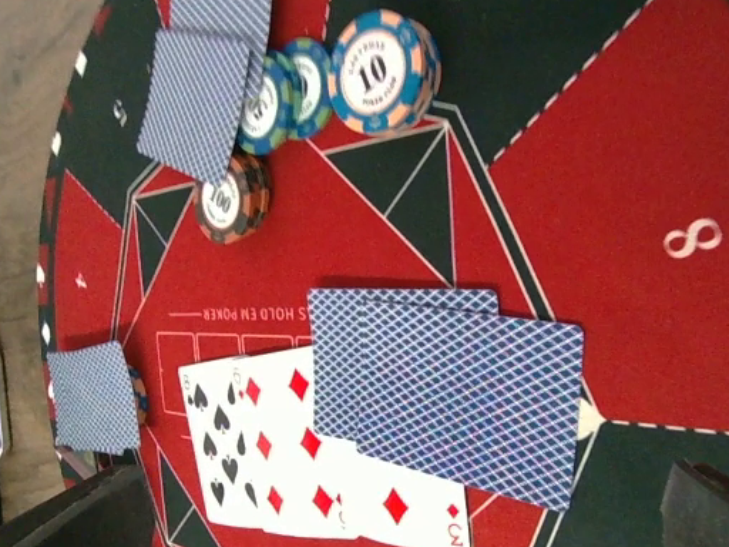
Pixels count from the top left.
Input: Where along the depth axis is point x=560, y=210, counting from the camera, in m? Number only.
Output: 0.172
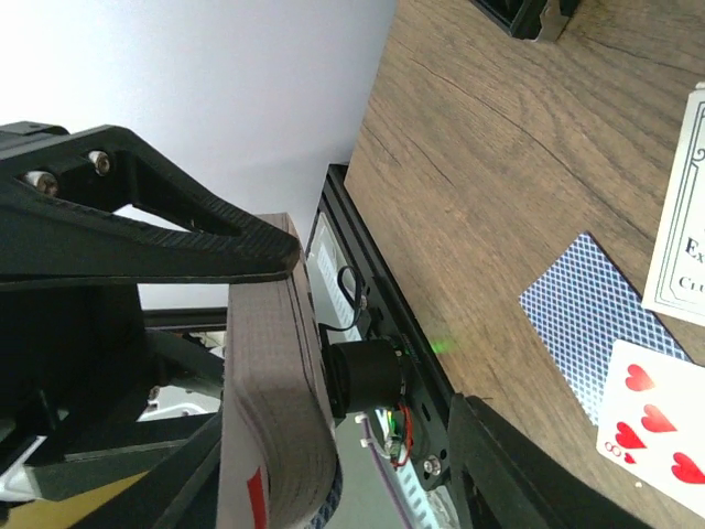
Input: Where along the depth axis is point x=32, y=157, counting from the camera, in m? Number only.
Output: 0.106
